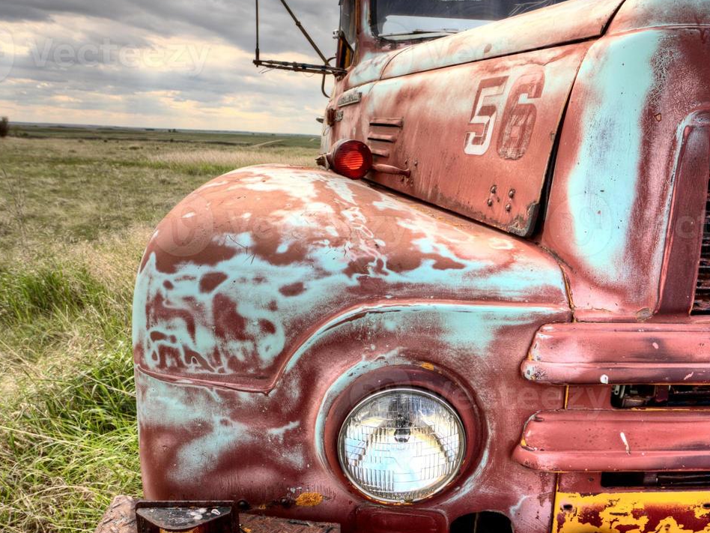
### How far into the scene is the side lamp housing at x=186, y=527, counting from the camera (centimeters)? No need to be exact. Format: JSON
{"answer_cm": 106}

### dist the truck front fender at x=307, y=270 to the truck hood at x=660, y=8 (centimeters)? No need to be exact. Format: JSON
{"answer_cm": 75}

